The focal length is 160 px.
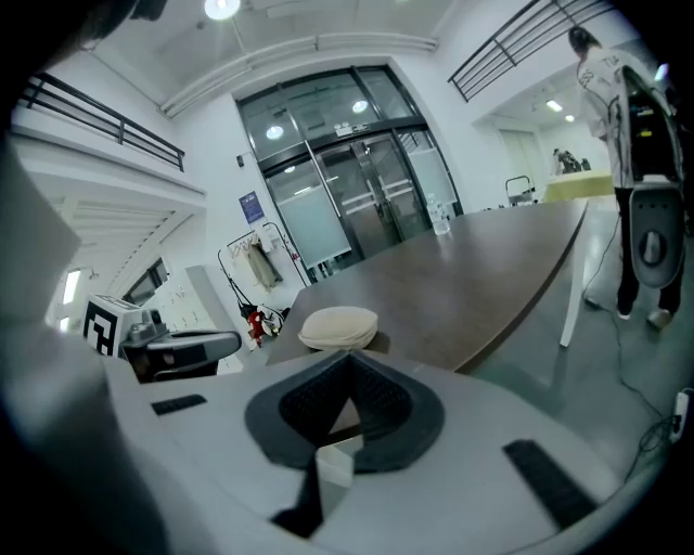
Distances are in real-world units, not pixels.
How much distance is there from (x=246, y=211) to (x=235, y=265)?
887 millimetres

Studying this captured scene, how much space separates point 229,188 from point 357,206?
221.9 centimetres

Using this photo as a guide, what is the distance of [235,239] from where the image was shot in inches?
91.56

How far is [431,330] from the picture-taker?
8.46 inches

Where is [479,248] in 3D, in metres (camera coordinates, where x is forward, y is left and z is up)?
(0.381, -0.363, 0.065)

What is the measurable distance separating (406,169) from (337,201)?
1.496 m

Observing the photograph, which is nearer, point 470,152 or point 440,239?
point 440,239

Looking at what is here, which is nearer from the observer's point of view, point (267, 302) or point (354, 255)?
point (267, 302)

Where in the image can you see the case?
(337, 326)

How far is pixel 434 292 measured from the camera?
305 millimetres

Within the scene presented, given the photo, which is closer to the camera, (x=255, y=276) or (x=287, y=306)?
(x=255, y=276)

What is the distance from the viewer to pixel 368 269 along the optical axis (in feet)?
2.320

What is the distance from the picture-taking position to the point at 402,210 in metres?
2.924

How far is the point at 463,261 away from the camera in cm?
36.1

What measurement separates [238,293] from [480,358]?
2.845m

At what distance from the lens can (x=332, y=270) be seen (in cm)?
296.8

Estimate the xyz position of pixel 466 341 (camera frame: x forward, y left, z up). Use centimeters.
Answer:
(16.4, -14.3, -8.5)

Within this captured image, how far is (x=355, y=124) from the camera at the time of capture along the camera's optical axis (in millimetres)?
2540
